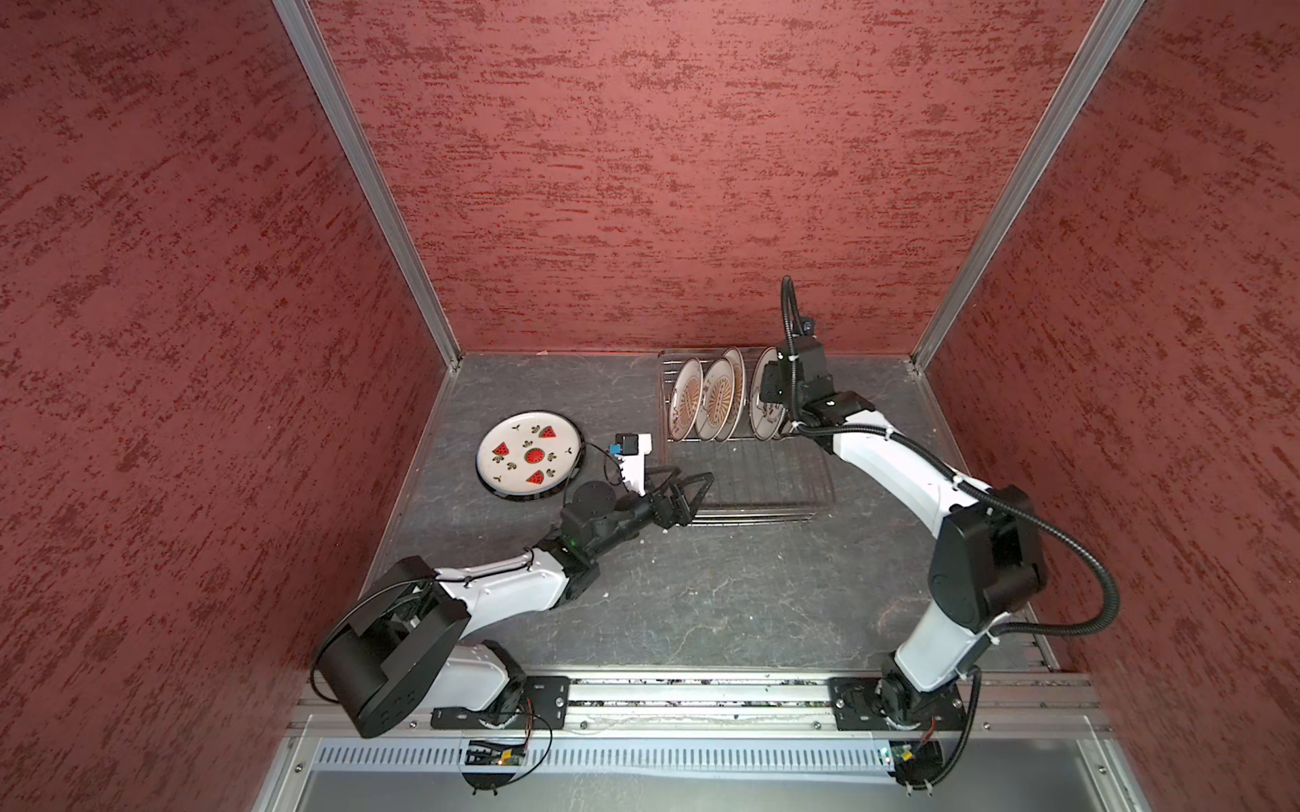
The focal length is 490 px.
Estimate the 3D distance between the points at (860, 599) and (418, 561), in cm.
73.1
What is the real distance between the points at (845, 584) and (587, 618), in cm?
46.1
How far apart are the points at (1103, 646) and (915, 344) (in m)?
0.735
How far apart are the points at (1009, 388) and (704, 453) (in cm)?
62.5
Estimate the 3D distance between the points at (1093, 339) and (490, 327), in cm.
120.8
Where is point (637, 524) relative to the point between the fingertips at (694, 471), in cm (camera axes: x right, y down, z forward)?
-8.7, 6.6, -7.7
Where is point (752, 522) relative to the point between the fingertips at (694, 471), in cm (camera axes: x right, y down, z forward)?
12.1, 11.8, 15.2
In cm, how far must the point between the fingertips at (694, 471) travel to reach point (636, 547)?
23.1
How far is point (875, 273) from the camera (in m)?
1.096
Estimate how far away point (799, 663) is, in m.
0.797
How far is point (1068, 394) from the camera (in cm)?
83.4
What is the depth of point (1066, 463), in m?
0.832
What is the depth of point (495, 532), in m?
0.945
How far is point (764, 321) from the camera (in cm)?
119.6
